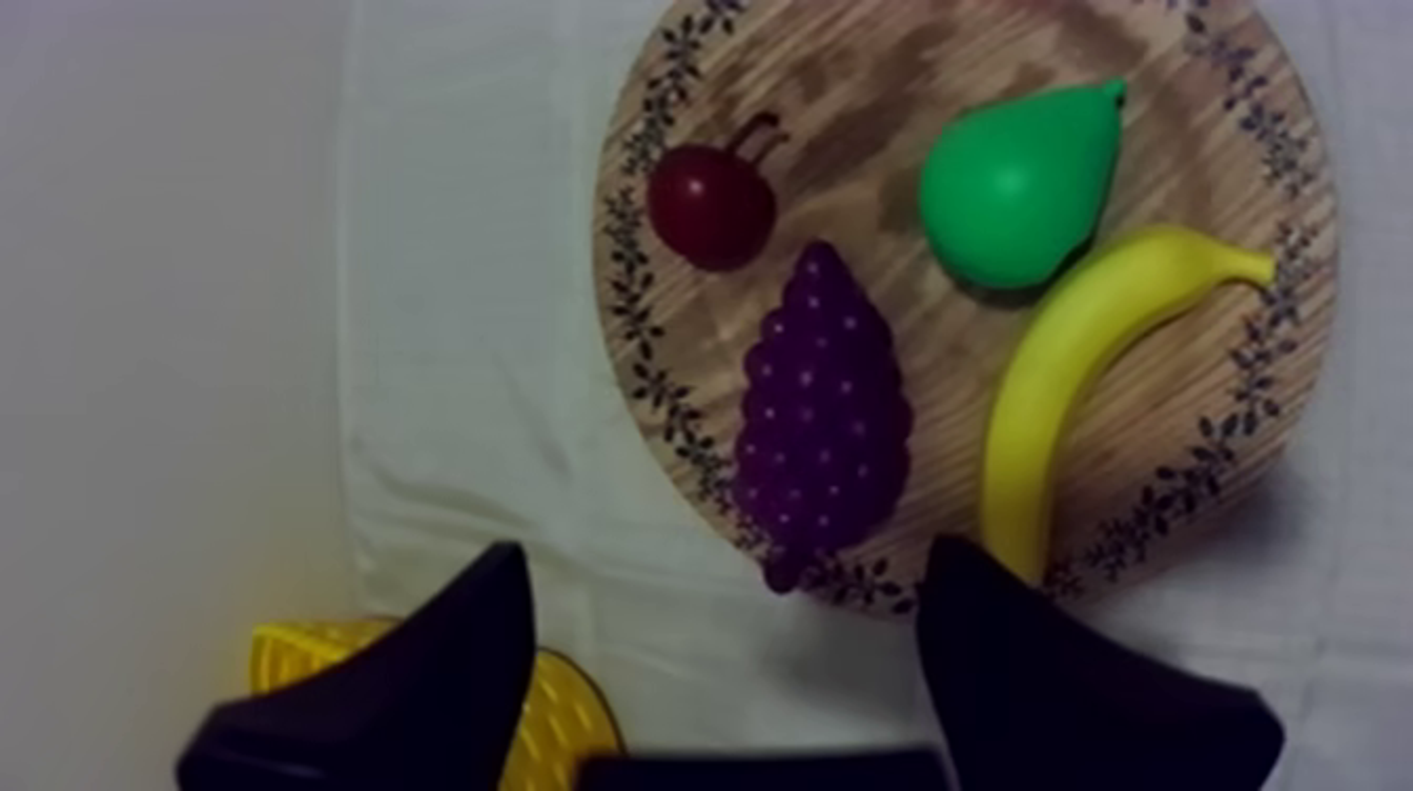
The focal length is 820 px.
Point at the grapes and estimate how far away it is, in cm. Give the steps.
Location: (825, 411)
Endpoints: (741, 413), (911, 423)
Span in pixels = √((911 − 741)² + (423 − 413)²) = 170 px
Actual span ≈ 6.9 cm
Distance = focal length × actual span ÷ span in pixels = 820 × 6.9 ÷ 170 = 33.3 cm
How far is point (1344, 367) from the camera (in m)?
0.241
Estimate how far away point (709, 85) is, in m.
0.355
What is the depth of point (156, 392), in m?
0.409
